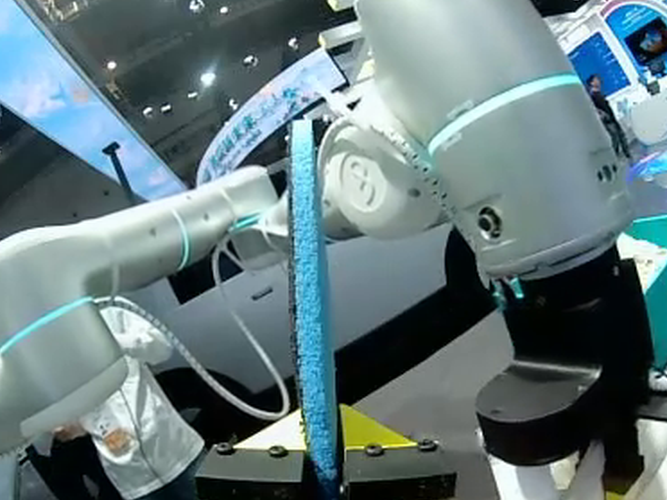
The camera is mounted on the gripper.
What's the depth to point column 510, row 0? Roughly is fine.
6 inches
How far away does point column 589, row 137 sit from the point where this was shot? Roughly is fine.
5 inches
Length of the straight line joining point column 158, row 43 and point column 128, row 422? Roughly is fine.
226 inches
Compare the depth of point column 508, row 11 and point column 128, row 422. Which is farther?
point column 128, row 422
